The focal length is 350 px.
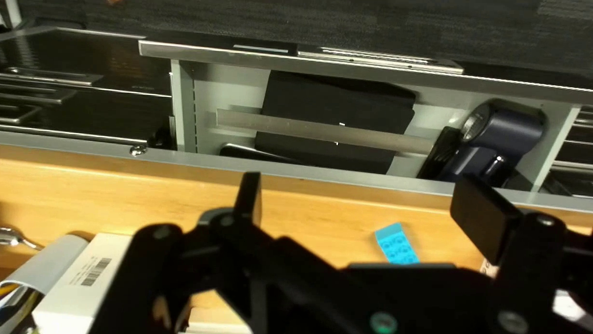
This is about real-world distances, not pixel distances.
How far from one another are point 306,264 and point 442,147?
53.2 centimetres

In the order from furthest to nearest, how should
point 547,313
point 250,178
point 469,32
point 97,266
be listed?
1. point 469,32
2. point 97,266
3. point 250,178
4. point 547,313

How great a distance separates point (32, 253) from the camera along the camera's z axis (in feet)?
1.77

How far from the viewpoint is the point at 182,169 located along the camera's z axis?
486 mm

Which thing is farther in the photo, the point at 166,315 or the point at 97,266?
the point at 97,266

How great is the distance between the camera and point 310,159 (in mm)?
568

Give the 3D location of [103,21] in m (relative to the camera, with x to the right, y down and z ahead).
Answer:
(-0.725, -0.544, 1.327)

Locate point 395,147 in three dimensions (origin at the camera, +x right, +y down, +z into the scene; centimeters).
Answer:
(15.2, -3.0, 54.4)

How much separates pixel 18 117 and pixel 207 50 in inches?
13.26

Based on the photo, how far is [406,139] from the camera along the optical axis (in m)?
0.54

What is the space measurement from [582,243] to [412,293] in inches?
2.69

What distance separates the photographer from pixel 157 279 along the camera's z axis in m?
0.09

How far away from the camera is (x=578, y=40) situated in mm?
1244

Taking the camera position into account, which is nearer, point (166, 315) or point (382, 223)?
point (166, 315)

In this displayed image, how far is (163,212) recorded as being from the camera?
1.618 feet

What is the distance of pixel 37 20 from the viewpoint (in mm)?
1341

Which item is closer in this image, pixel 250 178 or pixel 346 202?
pixel 250 178

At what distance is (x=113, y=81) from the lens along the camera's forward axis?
71.8cm

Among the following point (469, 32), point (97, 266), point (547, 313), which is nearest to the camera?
point (547, 313)

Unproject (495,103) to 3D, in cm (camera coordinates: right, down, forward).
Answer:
(28.8, -9.1, 51.5)

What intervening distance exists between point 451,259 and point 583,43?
1218mm

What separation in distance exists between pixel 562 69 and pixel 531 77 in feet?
3.51

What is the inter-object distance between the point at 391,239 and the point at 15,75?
76.7cm
